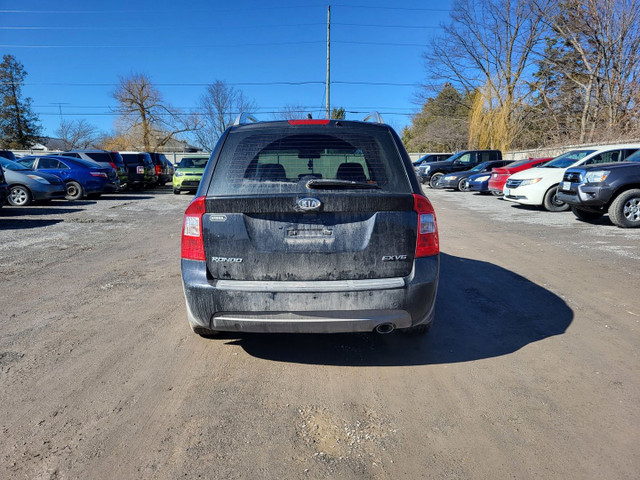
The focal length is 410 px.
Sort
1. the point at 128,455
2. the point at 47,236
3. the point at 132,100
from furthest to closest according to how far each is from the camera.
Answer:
the point at 132,100, the point at 47,236, the point at 128,455

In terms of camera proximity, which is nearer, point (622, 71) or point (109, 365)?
point (109, 365)

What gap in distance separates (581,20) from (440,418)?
92.1 ft

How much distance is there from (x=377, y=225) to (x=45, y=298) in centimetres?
389

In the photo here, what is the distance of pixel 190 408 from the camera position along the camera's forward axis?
2.53 meters

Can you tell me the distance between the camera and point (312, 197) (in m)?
2.70

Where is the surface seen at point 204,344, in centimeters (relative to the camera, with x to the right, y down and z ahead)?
(-95, 86, 340)

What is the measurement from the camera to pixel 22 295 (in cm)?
458

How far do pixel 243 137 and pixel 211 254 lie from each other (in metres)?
0.93

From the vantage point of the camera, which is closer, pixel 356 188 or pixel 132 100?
pixel 356 188

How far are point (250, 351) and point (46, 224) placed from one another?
27.6 ft

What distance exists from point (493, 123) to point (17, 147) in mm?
50325

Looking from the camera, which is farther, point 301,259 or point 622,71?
point 622,71

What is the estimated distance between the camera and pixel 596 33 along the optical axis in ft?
74.2

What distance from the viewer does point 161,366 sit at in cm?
303

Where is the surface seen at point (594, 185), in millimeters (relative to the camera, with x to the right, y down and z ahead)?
(5591, -1110, 8375)

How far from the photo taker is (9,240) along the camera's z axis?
7.52 m

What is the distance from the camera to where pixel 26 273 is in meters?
5.45

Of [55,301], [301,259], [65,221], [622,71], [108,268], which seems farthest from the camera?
[622,71]

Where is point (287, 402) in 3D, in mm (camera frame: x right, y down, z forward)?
(-204, 1022, 2586)

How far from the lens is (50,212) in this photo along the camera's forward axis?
11.3m

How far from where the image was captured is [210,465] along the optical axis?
206 centimetres

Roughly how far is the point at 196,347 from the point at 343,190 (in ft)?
5.84
